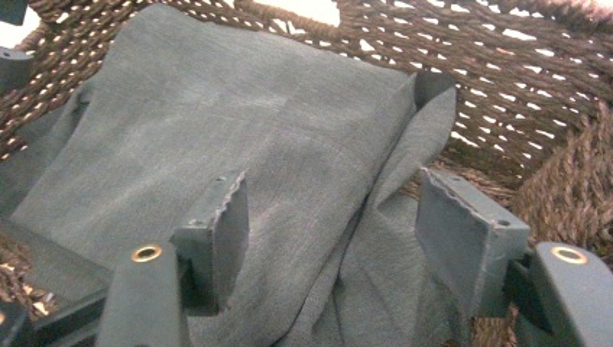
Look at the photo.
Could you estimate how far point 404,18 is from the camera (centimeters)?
17.9 cm
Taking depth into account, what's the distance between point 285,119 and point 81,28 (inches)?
8.5 in
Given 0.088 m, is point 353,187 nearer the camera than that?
No
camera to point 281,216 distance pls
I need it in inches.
6.6 in
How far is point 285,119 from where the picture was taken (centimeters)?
19.2 cm
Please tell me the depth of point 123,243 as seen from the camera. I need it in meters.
0.180 m
